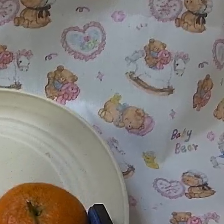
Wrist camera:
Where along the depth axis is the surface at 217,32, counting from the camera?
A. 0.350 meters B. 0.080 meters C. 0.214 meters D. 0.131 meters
C. 0.214 meters
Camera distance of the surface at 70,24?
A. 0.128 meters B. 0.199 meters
B. 0.199 meters
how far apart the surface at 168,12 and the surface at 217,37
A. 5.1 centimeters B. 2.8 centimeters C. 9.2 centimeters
A. 5.1 centimeters
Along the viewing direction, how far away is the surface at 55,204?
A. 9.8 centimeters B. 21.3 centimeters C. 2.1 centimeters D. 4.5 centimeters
A. 9.8 centimeters
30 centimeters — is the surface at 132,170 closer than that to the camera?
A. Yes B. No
A. Yes
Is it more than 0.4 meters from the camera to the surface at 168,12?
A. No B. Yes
A. No
